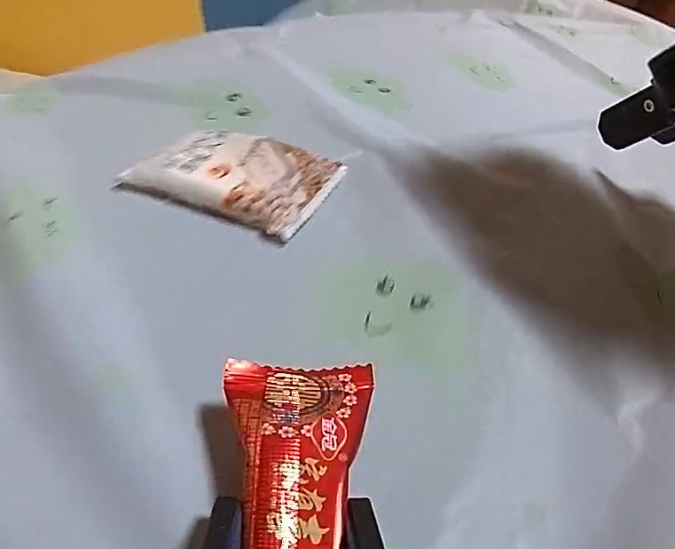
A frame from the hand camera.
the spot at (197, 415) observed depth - 0.142 m.
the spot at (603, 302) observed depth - 0.184 m.
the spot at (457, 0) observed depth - 0.711 m.
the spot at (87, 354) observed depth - 0.154 m.
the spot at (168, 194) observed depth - 0.218 m.
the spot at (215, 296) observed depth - 0.177 m.
